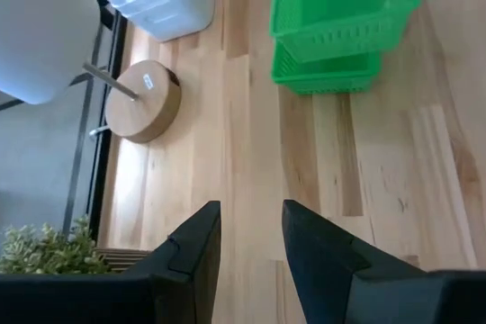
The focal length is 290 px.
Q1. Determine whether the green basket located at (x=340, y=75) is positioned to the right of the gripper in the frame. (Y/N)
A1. Y.

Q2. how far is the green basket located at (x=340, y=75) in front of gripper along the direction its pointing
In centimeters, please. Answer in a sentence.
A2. Along the gripper's pointing direction, the green basket located at (x=340, y=75) lies ahead of the fingertips by 22.7 cm.

